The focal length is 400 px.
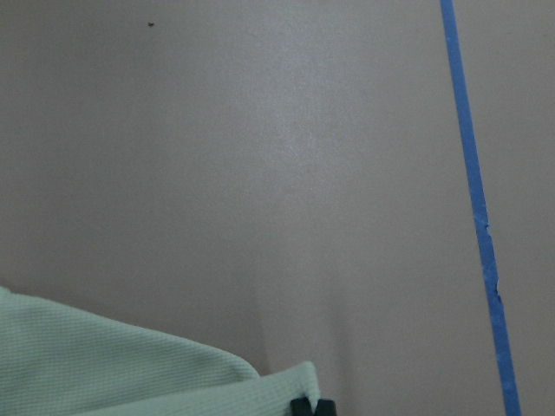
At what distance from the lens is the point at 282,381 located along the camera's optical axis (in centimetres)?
17.8

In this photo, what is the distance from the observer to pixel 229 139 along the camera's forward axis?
0.26 metres

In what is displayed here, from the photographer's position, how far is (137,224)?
0.24m

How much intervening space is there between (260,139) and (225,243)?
7.2 cm

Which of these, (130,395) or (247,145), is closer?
(130,395)

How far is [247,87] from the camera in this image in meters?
0.27

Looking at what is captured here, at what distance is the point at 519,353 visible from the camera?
0.25m

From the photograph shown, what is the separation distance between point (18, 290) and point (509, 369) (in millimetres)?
291

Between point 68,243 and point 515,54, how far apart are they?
336mm

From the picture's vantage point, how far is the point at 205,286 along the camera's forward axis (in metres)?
0.23

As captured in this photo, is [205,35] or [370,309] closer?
[370,309]

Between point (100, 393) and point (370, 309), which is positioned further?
point (370, 309)

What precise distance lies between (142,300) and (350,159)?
15.6cm

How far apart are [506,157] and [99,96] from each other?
0.905ft

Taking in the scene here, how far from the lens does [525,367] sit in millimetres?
246

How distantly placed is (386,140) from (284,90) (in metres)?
0.08

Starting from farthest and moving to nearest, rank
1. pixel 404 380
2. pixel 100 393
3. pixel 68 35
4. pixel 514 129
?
pixel 514 129 → pixel 68 35 → pixel 404 380 → pixel 100 393

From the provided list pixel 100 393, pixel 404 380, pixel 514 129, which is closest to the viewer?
pixel 100 393

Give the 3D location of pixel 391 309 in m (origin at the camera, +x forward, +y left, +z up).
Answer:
(0.245, -0.069, -0.063)

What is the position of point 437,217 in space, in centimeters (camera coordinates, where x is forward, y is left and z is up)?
(26.3, -10.4, -0.7)

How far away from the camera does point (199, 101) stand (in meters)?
0.26

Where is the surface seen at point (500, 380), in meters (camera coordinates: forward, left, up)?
(0.243, -0.135, -0.106)

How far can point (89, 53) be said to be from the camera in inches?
10.26
